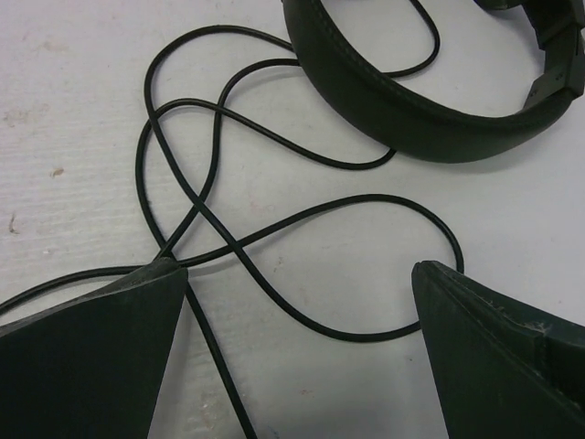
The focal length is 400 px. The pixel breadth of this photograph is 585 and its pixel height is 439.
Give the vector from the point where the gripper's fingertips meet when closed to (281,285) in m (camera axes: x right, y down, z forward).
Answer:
(-0.007, 0.010, 0.021)

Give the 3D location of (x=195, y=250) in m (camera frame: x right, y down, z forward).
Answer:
(-0.042, 0.013, 0.172)

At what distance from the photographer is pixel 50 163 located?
0.593 ft

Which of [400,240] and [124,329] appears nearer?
[124,329]

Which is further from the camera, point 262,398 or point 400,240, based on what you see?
point 400,240

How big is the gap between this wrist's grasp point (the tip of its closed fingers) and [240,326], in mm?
37

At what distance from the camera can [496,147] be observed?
190 millimetres

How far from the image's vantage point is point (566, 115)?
0.747 feet

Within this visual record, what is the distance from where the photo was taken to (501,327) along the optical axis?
8.4 cm

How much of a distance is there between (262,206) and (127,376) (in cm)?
9.6

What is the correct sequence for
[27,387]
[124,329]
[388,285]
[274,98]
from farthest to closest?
1. [274,98]
2. [388,285]
3. [124,329]
4. [27,387]

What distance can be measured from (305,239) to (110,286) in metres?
0.089

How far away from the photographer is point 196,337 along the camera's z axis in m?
0.159

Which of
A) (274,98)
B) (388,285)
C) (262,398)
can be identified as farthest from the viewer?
(274,98)

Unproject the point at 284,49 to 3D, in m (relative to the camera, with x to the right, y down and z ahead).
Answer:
(-0.004, -0.095, 0.223)

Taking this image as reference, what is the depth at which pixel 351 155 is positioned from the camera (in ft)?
0.657

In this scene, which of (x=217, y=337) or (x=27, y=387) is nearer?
(x=27, y=387)

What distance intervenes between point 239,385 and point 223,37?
0.588 ft

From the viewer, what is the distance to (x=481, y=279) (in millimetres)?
182

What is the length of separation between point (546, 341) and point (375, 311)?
10.2cm

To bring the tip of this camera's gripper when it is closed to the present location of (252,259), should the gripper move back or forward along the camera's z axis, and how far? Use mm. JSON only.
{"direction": "forward", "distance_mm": 24}

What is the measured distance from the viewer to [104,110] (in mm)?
195

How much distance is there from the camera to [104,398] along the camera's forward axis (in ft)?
0.307

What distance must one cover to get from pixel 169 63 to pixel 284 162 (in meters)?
0.083

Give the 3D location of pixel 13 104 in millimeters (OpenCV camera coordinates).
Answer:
(-132, -54, 190)

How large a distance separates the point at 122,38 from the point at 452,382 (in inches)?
8.76

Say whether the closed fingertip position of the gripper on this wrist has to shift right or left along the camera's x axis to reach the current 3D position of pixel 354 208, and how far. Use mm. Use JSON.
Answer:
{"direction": "right", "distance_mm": 27}
